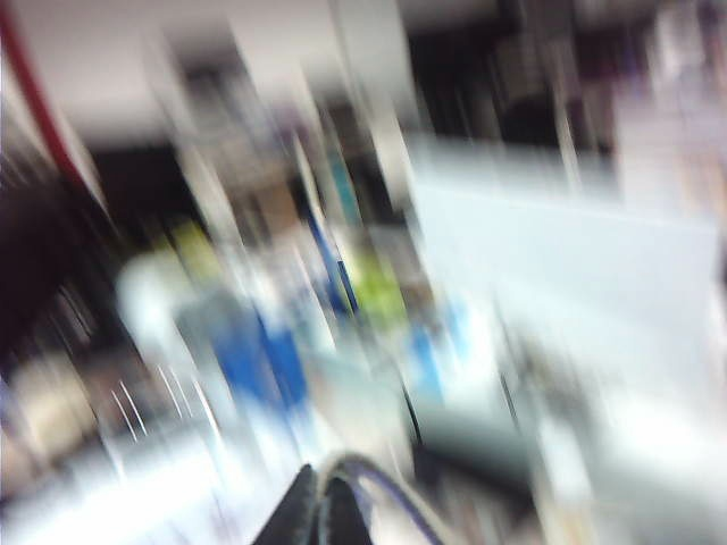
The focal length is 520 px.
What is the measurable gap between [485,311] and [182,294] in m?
0.585

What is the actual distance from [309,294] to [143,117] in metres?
0.758

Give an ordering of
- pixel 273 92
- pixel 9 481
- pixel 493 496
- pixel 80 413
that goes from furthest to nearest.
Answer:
pixel 273 92, pixel 80 413, pixel 9 481, pixel 493 496

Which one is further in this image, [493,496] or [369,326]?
[369,326]

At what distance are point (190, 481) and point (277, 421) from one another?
21.8 centimetres

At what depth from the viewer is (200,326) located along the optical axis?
105.9cm

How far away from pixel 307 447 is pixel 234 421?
0.160 meters

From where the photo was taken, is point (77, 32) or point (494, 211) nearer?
point (494, 211)

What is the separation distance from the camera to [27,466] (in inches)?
38.56

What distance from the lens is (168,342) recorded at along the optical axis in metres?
1.017

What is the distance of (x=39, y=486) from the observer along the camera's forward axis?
3.001 feet

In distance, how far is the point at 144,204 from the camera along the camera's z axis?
1.552 meters

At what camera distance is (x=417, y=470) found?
0.836 m

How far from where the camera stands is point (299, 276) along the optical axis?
54.87 inches

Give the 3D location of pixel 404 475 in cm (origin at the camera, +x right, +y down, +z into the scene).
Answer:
(5.6, 32.8, 83.1)

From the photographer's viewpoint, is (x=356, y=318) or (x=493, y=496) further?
(x=356, y=318)

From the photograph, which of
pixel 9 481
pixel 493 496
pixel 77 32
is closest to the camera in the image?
pixel 493 496

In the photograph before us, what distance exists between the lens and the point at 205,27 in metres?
1.550

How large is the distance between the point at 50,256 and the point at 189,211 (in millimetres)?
561

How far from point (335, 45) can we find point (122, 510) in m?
1.539

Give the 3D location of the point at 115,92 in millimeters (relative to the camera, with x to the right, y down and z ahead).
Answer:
(-716, -501, 1460)

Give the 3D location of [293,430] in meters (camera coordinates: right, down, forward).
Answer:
(-0.136, 0.284, 0.918)

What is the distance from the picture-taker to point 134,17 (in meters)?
1.436
